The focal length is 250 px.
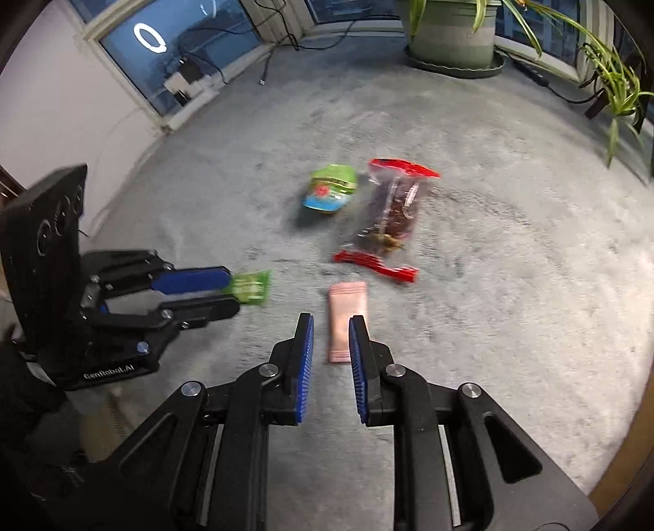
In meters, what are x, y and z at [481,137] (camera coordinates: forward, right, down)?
(0.179, 0.140, -0.110)

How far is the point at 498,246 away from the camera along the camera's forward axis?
140 mm

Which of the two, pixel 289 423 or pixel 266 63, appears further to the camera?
pixel 266 63

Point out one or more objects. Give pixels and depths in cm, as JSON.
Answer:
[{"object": "carpet", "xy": [511, 286], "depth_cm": 12.7}]

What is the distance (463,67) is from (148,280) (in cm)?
40.5

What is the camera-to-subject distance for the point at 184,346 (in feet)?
0.604

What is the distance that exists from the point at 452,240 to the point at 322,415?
13.9 cm

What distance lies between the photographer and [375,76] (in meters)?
0.272

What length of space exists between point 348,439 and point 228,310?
111mm

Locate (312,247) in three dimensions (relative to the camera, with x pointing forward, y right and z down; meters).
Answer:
(0.185, -0.011, -0.008)

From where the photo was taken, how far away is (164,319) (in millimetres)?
120

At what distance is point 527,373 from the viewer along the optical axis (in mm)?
102

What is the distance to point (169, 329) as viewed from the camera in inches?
4.74

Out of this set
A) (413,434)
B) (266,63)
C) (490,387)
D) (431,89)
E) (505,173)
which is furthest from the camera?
(266,63)

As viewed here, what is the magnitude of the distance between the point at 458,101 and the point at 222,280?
0.291m

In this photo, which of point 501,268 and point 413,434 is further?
point 501,268

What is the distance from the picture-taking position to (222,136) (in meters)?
0.319

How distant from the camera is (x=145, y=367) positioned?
9.9 cm
